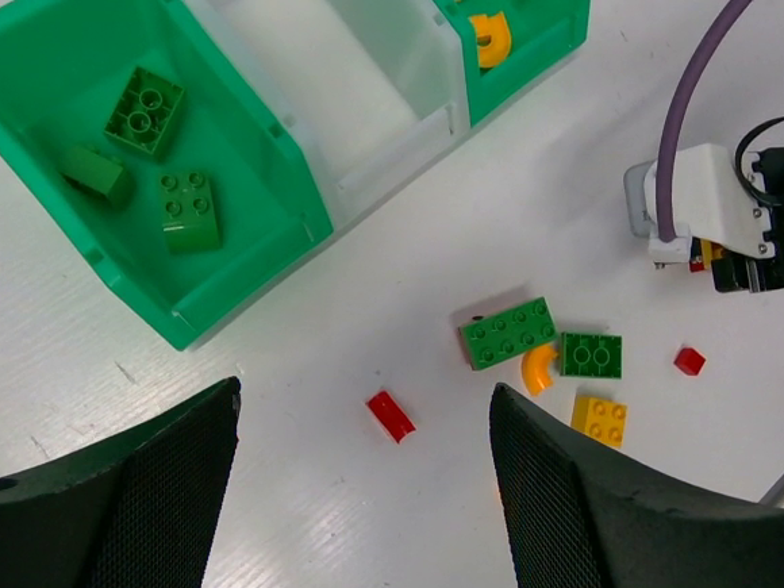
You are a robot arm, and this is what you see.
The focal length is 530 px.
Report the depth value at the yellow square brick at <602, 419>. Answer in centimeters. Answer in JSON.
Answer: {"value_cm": 38.0}
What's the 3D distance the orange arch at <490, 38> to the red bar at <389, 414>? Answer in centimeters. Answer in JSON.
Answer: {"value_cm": 28.6}
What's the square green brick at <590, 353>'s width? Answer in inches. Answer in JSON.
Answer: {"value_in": 1.3}
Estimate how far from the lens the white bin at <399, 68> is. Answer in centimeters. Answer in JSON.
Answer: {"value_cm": 35.9}
